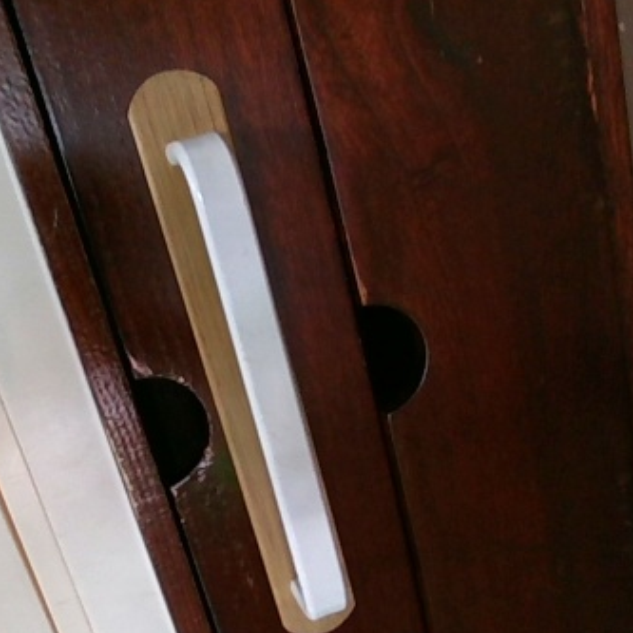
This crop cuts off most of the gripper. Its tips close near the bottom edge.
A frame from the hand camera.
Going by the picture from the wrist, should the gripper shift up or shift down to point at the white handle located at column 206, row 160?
up
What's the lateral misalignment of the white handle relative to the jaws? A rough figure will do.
right 7 mm
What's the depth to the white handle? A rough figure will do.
205 mm
